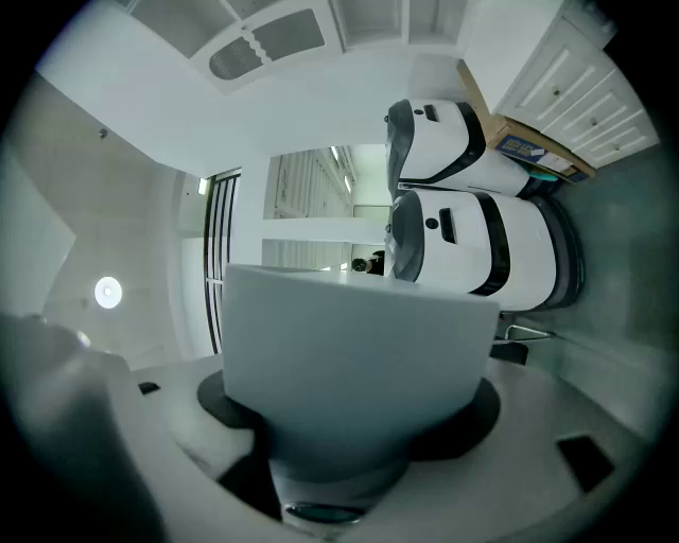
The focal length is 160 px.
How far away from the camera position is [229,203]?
2113mm

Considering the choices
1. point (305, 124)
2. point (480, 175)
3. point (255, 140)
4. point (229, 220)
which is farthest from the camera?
point (229, 220)

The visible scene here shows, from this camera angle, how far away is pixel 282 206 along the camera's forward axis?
7.195 feet

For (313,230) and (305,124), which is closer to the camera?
(305,124)

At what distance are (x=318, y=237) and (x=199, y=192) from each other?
241.3 cm

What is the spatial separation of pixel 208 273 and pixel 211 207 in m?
1.114

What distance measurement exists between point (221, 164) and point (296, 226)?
4.810 ft

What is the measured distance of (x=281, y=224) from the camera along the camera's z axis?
1.702 m

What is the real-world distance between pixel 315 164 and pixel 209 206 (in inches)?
85.42

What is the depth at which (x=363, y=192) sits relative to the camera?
18.529 ft

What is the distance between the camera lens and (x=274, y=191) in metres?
1.876

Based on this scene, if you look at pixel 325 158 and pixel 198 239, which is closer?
pixel 198 239

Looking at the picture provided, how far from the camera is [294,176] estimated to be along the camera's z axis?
7.657ft

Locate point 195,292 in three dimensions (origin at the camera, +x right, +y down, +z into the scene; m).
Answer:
(-2.642, 0.454, 2.293)

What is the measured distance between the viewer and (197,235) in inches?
85.52

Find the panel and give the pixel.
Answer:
[355,350]

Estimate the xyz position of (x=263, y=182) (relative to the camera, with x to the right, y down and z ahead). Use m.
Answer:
(-0.933, -1.003, 1.674)

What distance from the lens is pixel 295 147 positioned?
147.9 cm
